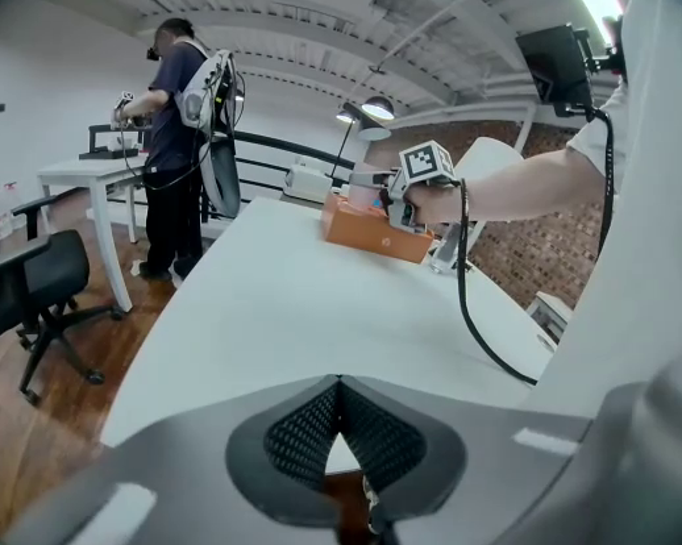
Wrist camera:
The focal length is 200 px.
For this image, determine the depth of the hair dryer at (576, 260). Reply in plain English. I can't find the hair dryer in this picture.
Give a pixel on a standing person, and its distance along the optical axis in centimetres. (186, 141), 71.6cm
